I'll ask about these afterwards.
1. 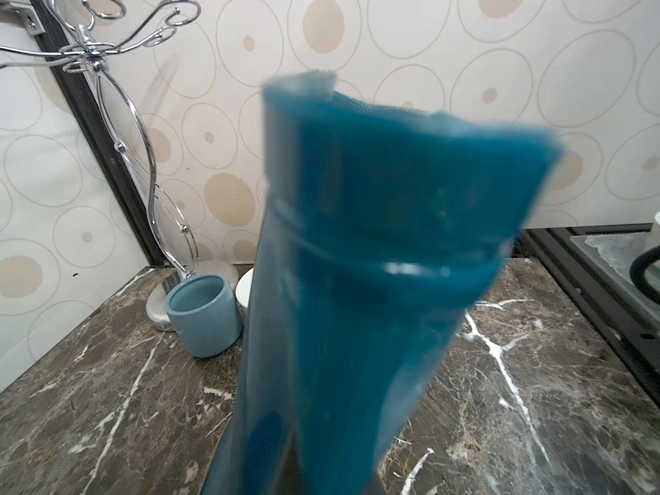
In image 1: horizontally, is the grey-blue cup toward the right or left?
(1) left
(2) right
(1) left
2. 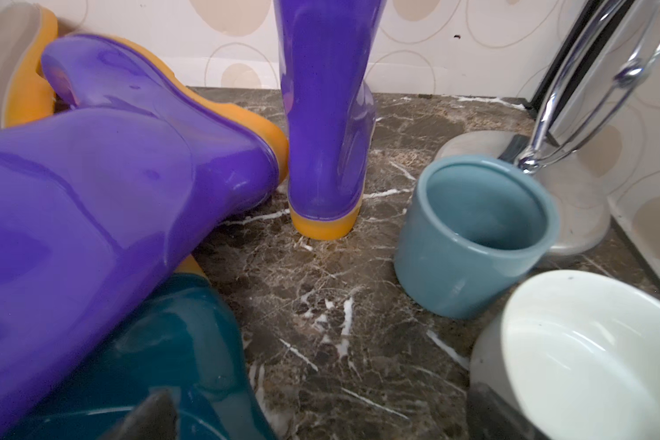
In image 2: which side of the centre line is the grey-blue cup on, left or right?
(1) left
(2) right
(2) right
